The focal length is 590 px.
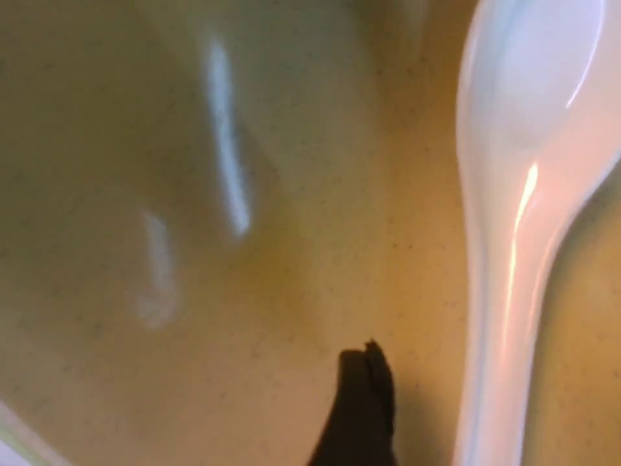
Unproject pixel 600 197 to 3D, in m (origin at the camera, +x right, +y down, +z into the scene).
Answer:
(0.072, -0.009, 0.148)

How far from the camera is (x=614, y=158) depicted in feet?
0.480

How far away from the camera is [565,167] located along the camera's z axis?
5.77 inches

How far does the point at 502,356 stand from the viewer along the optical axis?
147 millimetres

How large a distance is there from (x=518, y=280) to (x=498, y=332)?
0.014 m

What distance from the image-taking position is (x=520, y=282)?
147 mm

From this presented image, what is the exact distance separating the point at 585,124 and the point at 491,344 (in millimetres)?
58

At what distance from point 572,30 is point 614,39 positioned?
1.0 centimetres

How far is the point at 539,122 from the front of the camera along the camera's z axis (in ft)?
0.478

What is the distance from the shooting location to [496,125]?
14.5 cm

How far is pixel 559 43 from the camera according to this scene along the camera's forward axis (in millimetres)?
140

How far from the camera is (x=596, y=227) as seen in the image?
0.491ft

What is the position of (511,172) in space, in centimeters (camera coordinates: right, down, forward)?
(4.9, -1.5, 14.7)

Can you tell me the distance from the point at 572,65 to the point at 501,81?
0.056ft

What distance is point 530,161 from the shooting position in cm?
14.7

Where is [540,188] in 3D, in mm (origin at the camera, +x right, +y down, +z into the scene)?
(56, -11, 147)
